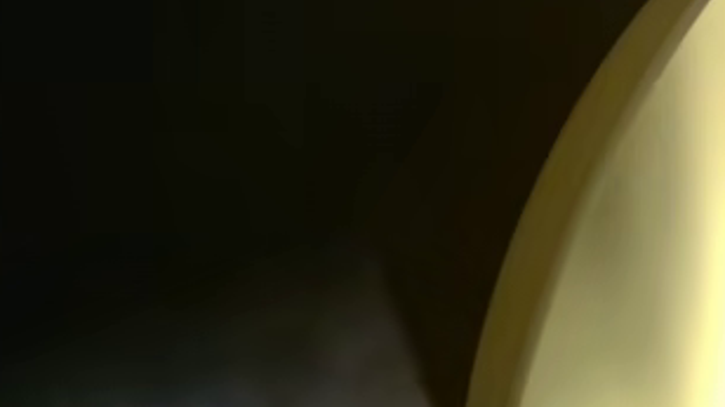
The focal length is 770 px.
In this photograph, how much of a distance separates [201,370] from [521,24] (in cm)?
7.4

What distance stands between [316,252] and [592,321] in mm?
42

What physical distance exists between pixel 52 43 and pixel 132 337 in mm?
39

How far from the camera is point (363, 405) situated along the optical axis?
12.5 cm

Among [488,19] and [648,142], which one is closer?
[648,142]

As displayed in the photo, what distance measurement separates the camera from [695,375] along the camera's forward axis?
0.105 m

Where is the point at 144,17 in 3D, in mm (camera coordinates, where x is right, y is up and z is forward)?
(-27, 24, 101)

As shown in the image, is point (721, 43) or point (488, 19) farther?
point (488, 19)

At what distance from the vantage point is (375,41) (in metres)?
0.115

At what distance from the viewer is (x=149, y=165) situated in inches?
4.13

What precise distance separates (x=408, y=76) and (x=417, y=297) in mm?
36

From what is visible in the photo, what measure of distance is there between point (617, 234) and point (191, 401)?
0.064 metres

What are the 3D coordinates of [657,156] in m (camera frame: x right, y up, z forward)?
(0.039, 0.006, 0.098)

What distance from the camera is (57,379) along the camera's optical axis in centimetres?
10.5

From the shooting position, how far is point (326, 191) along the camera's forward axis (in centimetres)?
11.6

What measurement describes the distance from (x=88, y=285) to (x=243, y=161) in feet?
0.085

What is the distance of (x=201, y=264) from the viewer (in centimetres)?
11.0

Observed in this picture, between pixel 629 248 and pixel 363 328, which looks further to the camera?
pixel 363 328

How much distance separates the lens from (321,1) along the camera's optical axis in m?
0.111

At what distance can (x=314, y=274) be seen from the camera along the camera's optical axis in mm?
118

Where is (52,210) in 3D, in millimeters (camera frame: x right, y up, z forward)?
(-38, -1, 101)
